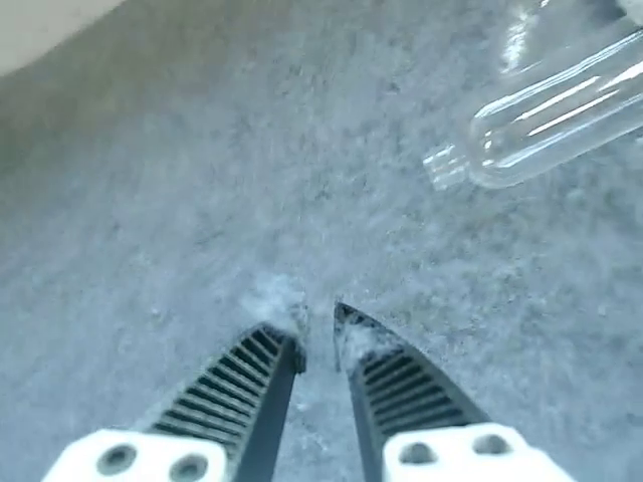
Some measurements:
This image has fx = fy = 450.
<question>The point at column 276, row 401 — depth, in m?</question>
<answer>0.106 meters.</answer>
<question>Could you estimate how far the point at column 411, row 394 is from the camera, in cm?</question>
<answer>9.2 centimeters.</answer>
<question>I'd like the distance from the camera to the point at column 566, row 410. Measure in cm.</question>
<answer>16.5 centimeters.</answer>
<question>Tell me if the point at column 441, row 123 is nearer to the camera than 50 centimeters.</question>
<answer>Yes.</answer>
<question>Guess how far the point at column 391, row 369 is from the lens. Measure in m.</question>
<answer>0.102 meters.</answer>
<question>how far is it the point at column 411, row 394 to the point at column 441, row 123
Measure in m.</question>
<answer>0.170 meters.</answer>
